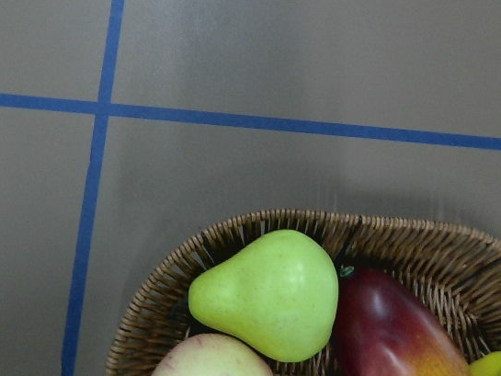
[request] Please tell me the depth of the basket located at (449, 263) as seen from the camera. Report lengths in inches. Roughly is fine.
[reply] 11
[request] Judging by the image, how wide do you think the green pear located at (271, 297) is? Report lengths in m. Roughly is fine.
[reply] 0.07
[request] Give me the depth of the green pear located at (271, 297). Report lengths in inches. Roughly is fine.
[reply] 9
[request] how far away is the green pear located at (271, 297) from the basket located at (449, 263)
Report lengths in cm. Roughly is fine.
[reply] 13
